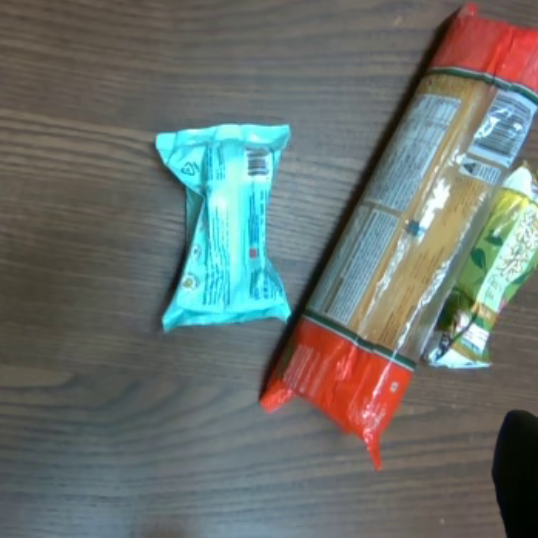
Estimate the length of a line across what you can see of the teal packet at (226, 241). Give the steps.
True size ≈ 12.4 cm
Opposite edges: (222, 125), (229, 322)
Apparent size = √((229 − 222)² + (322 − 125)²) = 197 px
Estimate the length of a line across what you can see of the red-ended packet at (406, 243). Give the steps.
True size ≈ 26.5 cm
Opposite edges: (328, 415), (508, 25)
Apparent size = √((508 − 328)² + (415 − 25)²) = 430 px
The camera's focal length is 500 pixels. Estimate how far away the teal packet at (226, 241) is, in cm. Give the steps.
Distance from the camera = focal length × true size / apparent size = 500 × 12.4 / 197 = 31.5 cm
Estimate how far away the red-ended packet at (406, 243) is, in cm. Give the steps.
Distance from the camera = focal length × true size / apparent size = 500 × 26.5 / 430 = 30.8 cm
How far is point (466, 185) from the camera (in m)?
0.301
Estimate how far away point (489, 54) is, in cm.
30.8
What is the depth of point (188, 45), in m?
0.332
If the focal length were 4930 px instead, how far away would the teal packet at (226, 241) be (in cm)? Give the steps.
Distance from the camera = focal length × true size / apparent size = 4930 × 12.4 / 197 = 310.3 cm
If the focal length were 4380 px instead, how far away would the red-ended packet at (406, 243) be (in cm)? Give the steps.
Distance from the camera = focal length × true size / apparent size = 4380 × 26.5 / 430 = 269.9 cm
